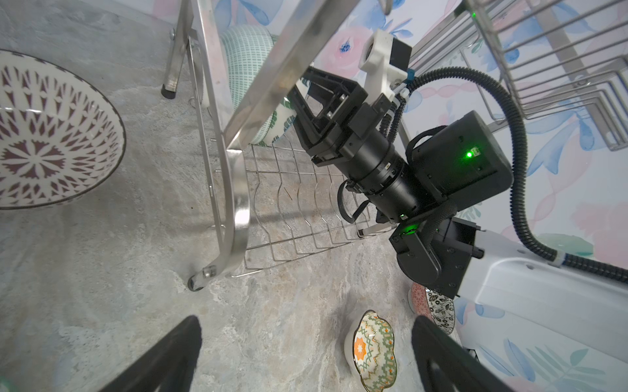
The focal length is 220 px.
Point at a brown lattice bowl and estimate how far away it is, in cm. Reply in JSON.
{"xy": [62, 127], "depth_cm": 19.5}
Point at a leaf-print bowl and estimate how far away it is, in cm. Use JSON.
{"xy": [369, 340], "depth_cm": 35.5}
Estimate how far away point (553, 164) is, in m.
0.470
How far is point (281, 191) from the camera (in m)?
0.353
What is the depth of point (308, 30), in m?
0.081
